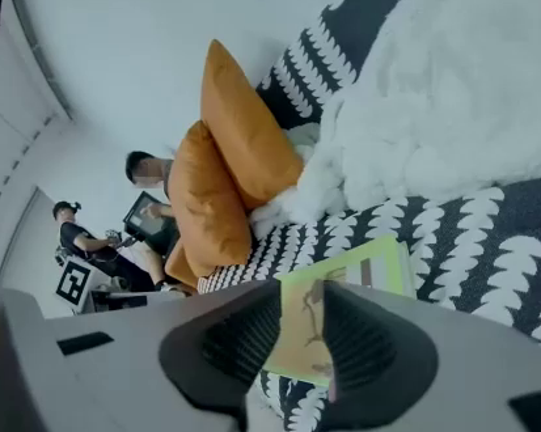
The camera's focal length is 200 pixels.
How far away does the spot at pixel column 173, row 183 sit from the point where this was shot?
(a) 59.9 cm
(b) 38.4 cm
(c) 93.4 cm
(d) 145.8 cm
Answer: a
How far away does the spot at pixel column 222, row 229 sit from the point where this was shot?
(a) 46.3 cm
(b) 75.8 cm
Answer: a
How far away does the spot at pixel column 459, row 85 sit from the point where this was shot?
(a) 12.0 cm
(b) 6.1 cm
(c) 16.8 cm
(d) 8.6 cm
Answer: a
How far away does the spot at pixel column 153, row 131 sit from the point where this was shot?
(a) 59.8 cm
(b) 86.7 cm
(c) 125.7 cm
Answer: c
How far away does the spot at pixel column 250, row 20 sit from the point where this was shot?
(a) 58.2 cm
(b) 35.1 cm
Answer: b
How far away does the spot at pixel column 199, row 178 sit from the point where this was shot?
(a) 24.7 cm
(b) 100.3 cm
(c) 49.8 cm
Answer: c
